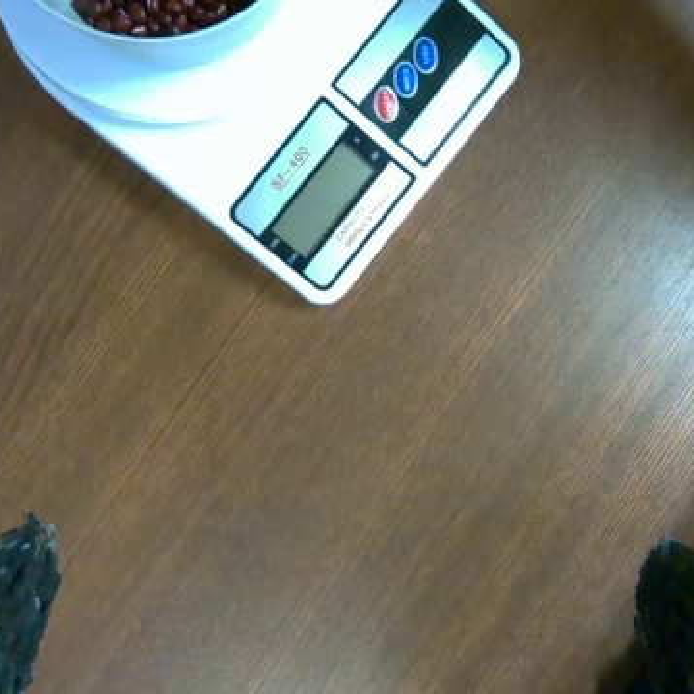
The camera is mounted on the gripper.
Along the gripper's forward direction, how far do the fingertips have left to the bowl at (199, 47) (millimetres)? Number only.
184
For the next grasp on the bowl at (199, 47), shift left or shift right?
left
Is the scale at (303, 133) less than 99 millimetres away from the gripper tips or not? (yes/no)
No
